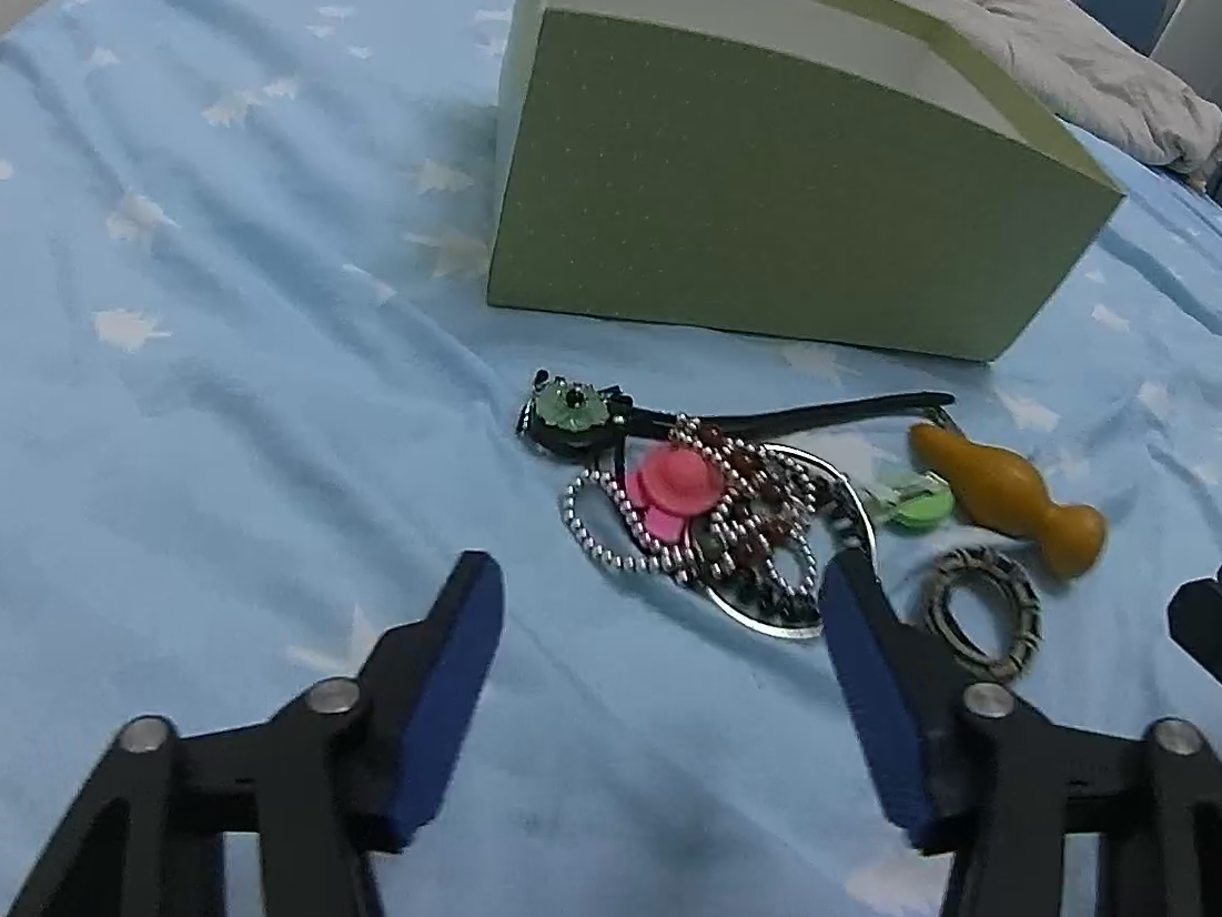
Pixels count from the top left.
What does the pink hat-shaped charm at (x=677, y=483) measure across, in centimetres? 2.5 centimetres
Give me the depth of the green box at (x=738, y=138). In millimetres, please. 193 millimetres
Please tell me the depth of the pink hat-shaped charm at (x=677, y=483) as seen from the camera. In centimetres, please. 19.2 centimetres
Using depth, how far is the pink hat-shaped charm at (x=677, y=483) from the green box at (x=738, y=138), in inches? 4.1 inches
